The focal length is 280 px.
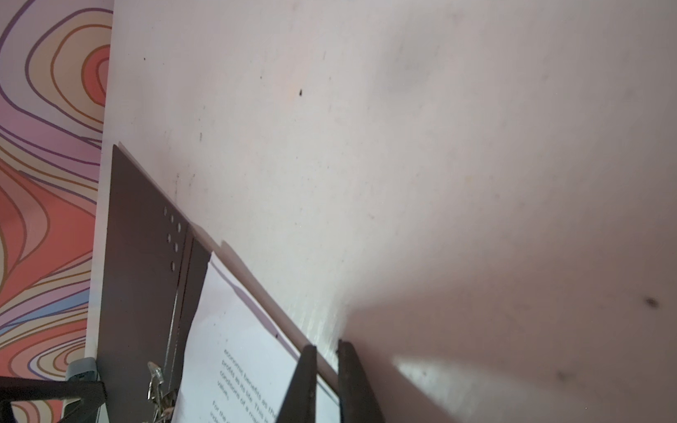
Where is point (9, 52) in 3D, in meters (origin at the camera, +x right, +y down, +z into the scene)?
(-0.443, -0.201, 0.341)

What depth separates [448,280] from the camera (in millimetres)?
77

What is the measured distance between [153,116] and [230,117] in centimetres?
13.8

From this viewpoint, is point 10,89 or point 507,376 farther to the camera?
point 10,89

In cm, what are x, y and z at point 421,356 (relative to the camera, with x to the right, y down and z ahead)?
(2.3, 3.9, 8.2)

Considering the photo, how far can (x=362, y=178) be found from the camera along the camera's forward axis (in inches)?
3.70

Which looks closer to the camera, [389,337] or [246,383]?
[389,337]

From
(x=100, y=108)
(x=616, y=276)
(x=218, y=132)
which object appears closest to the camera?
(x=616, y=276)

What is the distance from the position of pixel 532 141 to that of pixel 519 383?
5.2 centimetres

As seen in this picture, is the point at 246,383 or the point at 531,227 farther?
the point at 246,383

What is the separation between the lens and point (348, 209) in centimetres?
9.8

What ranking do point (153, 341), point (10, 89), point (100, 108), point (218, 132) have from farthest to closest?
point (100, 108) → point (10, 89) → point (153, 341) → point (218, 132)

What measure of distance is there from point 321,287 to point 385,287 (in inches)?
1.10

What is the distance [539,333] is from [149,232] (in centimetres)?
27.0

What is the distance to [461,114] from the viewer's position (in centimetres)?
7.4

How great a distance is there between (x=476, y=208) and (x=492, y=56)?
35mm

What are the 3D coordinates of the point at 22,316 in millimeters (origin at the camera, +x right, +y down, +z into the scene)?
(-542, 168, 452)

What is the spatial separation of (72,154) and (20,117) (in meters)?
0.072

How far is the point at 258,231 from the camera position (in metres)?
0.133

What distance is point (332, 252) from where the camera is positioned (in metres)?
0.103

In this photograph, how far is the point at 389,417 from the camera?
8.8 cm

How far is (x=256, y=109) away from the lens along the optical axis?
134 millimetres

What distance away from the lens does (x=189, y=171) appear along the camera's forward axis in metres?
0.185
